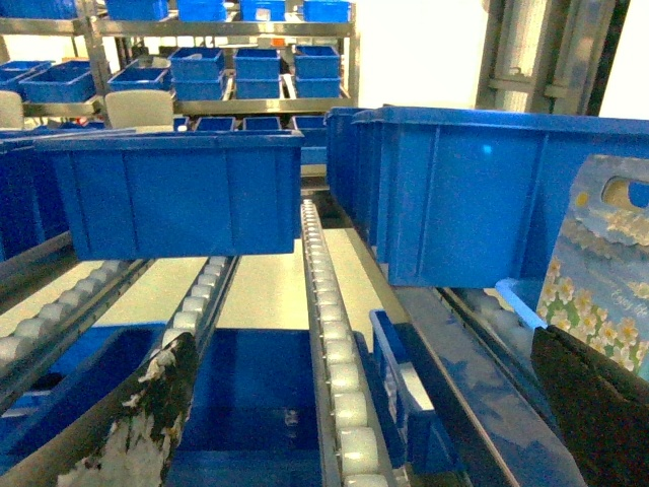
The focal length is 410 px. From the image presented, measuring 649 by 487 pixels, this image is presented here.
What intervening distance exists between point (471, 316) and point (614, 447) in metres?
0.332

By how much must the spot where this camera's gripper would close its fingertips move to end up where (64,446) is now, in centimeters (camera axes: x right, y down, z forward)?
(-5.1, 0.8, -3.6)

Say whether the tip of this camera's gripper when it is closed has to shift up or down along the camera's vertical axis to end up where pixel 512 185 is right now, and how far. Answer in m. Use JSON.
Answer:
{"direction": "up", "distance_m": 0.085}

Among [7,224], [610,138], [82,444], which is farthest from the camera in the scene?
[7,224]

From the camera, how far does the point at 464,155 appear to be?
0.379 m

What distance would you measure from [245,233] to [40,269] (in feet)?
0.839

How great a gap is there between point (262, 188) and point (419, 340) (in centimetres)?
33.6

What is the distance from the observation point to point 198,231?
0.583 m

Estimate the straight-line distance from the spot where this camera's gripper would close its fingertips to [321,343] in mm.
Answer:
294

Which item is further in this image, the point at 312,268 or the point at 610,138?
the point at 312,268

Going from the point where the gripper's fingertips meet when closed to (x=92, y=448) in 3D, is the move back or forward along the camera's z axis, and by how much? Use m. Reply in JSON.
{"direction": "back", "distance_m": 0.037}

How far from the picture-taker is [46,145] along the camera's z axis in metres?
0.517

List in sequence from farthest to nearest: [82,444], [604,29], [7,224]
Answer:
[604,29]
[7,224]
[82,444]

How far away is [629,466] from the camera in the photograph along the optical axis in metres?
0.073

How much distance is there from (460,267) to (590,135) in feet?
0.558

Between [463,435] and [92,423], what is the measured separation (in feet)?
0.747

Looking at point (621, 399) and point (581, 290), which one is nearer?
point (621, 399)

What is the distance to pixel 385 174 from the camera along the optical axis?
403 mm

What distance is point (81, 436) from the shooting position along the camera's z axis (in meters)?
0.066

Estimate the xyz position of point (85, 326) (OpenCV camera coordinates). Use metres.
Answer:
(-0.306, 0.093, 0.499)

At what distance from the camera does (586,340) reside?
0.916ft

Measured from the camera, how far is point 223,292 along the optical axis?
0.543 meters

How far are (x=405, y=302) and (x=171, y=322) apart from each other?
242mm

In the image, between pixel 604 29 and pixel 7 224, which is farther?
pixel 604 29

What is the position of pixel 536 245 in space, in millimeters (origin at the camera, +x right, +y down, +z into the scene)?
(206, -6, 414)

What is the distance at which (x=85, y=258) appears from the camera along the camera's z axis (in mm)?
573

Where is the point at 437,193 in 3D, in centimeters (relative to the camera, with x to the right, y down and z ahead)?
(9.8, -5.5, 39.1)
